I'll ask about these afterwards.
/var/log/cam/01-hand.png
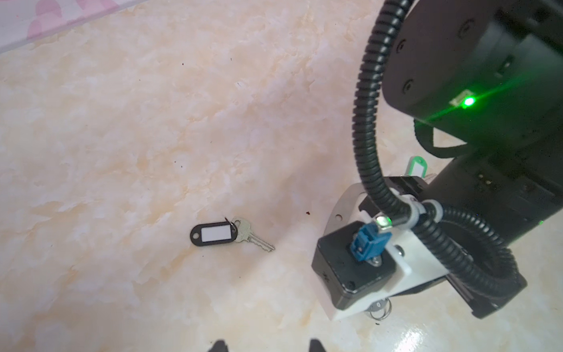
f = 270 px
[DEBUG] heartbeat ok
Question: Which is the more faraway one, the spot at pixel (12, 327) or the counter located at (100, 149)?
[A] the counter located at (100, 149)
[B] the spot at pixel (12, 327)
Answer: [A]

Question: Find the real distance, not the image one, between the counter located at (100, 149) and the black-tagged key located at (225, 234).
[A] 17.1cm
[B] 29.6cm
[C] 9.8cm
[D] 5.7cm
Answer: [A]

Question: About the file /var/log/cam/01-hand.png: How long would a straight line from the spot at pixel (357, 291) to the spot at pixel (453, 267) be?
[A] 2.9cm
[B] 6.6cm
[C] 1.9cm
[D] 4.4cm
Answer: [D]

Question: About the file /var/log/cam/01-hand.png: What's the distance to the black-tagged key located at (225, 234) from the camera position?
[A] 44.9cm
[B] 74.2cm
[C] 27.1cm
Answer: [C]

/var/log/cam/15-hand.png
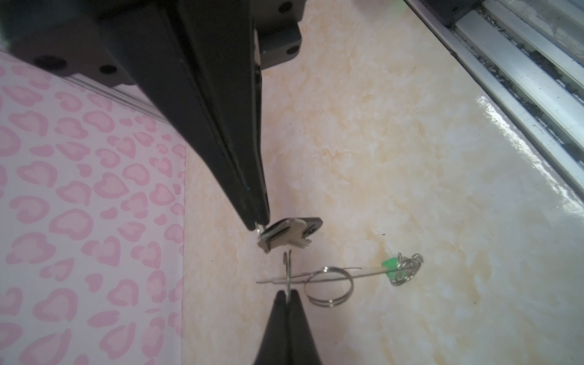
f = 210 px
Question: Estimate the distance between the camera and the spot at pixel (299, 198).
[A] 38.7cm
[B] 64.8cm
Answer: [A]

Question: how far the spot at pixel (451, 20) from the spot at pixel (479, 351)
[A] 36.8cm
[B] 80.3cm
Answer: [A]

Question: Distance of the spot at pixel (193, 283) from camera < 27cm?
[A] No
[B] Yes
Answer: [A]

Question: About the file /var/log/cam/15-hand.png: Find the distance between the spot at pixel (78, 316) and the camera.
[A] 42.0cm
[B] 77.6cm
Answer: [A]

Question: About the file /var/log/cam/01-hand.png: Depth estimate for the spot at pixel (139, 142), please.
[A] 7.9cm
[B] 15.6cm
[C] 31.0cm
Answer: [C]

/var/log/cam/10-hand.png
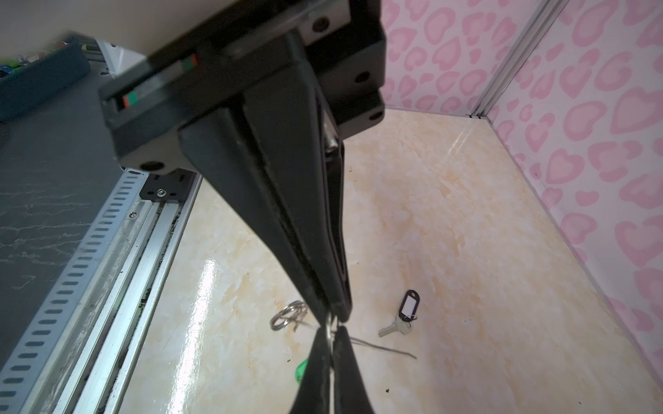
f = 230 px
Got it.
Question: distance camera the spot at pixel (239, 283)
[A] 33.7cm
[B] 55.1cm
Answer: [A]

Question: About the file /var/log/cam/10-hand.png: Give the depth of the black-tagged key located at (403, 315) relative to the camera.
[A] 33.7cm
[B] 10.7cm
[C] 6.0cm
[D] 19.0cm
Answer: [A]

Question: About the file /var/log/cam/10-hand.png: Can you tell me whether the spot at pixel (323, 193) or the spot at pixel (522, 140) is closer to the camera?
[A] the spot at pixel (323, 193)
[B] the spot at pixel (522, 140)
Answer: [A]

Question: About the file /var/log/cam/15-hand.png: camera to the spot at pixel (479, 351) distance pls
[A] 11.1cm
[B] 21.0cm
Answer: [B]

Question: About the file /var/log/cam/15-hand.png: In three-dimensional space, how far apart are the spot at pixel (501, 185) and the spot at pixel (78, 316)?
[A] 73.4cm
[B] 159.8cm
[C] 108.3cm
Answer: [A]

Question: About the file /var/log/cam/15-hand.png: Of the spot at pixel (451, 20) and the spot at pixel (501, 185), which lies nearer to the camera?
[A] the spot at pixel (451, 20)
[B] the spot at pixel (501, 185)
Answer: [B]

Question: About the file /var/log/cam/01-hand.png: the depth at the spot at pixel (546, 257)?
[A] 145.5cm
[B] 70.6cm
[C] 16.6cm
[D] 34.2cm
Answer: [D]

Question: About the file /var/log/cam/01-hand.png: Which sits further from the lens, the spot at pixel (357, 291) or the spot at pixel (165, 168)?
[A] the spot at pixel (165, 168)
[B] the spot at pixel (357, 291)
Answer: [A]

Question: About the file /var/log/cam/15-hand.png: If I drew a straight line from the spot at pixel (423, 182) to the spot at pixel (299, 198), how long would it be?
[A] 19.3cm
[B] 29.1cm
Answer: [A]

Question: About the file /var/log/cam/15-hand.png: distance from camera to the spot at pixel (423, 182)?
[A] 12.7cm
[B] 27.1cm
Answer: [B]

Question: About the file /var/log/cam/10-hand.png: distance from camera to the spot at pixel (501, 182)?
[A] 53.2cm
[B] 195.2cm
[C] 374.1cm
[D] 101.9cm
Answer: [A]

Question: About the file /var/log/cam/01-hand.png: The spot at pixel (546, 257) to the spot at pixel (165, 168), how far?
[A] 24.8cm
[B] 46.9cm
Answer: [B]

